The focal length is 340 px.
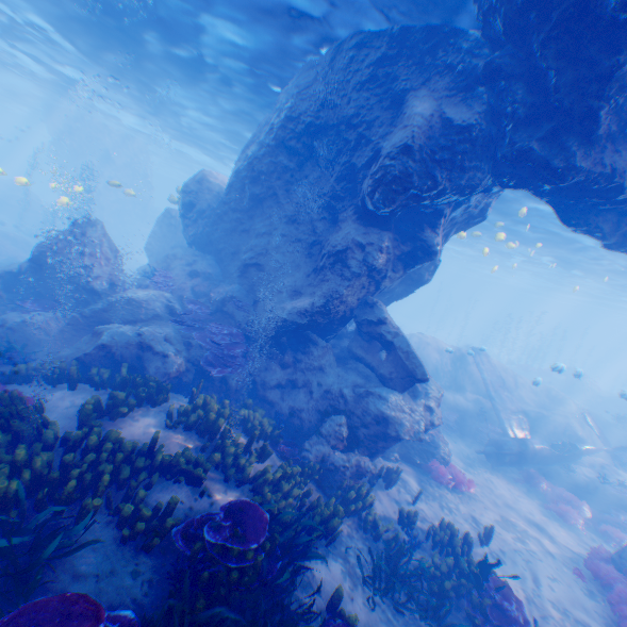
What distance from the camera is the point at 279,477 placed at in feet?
25.2

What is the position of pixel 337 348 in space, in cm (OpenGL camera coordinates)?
(98, -139, -1323)

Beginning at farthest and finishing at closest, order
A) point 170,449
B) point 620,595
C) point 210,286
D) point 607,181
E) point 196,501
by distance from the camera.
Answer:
point 210,286 > point 620,595 > point 607,181 > point 170,449 > point 196,501

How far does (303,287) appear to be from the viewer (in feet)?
38.3

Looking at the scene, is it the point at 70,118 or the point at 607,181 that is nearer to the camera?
the point at 607,181

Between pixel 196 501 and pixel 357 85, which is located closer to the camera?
pixel 196 501

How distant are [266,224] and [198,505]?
32.2 ft

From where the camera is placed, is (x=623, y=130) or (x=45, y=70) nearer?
(x=623, y=130)

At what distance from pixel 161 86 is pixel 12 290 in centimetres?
1450

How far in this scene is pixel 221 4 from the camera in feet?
35.8

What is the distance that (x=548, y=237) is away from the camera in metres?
24.5

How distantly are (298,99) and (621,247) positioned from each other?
11274 millimetres

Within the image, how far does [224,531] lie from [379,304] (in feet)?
27.3

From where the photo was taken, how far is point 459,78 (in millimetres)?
8585

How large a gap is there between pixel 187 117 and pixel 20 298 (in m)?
18.4

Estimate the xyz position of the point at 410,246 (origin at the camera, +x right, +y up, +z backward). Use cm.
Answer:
(322, 220, -1123)

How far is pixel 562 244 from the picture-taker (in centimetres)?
2494

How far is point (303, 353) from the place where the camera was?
11.7 m

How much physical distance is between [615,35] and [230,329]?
1101 centimetres

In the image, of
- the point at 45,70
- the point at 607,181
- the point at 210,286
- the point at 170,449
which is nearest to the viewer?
the point at 170,449

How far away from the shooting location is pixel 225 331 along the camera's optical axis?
11159mm

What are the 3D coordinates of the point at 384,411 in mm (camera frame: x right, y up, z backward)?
(2197, -3011, -10275)

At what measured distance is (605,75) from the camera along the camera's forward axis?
6.48 metres
